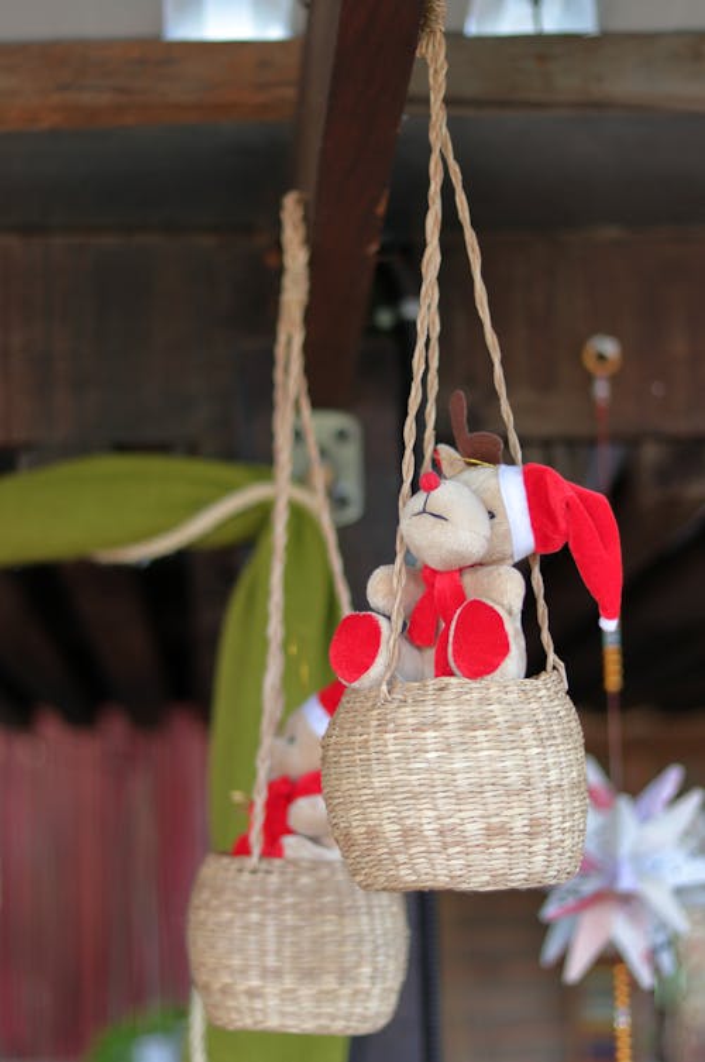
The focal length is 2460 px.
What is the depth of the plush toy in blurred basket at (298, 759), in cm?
145.6
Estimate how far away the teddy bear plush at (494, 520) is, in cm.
123.1
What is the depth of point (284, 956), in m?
1.414
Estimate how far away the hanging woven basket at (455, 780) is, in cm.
119.5
